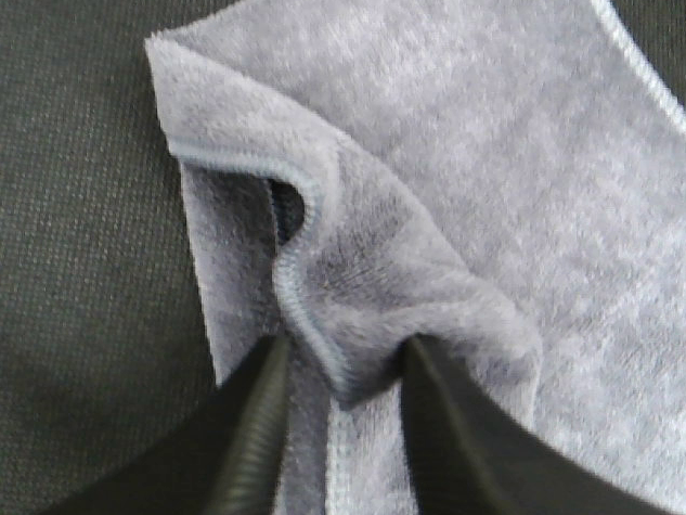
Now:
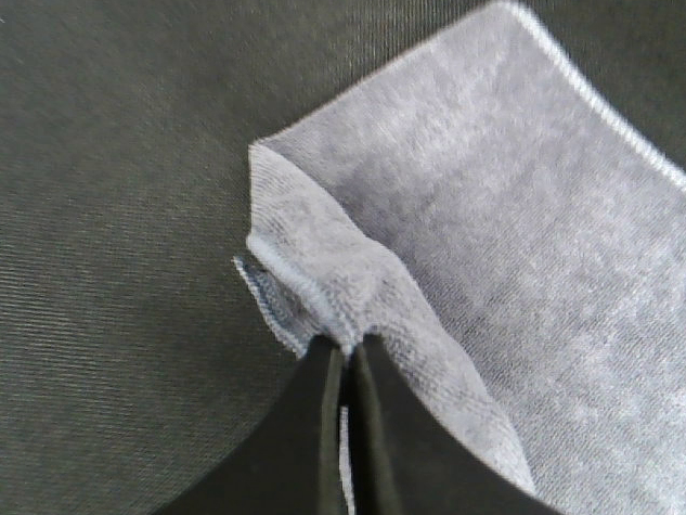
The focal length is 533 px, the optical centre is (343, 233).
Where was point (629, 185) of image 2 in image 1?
[643, 149]
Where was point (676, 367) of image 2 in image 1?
[679, 383]
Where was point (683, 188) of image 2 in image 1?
out of view
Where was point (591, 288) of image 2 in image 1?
[587, 277]
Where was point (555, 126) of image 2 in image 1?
[564, 61]
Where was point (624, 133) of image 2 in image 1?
[648, 81]
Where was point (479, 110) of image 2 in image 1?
[470, 25]
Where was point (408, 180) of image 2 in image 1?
[366, 113]
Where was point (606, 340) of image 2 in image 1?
[600, 345]
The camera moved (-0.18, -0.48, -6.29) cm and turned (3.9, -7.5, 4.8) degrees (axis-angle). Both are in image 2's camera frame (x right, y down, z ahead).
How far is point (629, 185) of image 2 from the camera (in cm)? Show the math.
Match in image 1: (643, 149)
Lens distortion: small
With the camera's turn undone = (643, 149) rotated by (-3.9, 7.5, -4.8) degrees = (731, 150)
Disparity in x = 731 - 629 = 102 px
Pixels from centre = 731 - 343 = 388 px
Depth = (focal length * move right - pixels from centre * move ahead) / disparity = (533 * (-0.18) - 388 * (-6.29)) / 102 = (-95.94 - (-2440.52)) / 102 = 2344.58 / 102 = 23.0 cm
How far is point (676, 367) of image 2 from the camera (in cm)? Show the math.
Match in image 1: (679, 383)
Lens distortion: small
With the camera's turn undone = (679, 383) rotated by (-3.9, 7.5, -4.8) degrees = (810, 405)
Disparity in x = 810 - 676 = 134 px
Pixels from centre = 810 - 343 = 467 px
Depth = (focal length * move right - pixels from centre * move ahead) / disparity = (533 * (-0.18) - 467 * (-6.29)) / 134 = (-95.94 - (-2937.43)) / 134 = 2841.49 / 134 = 21.2 cm
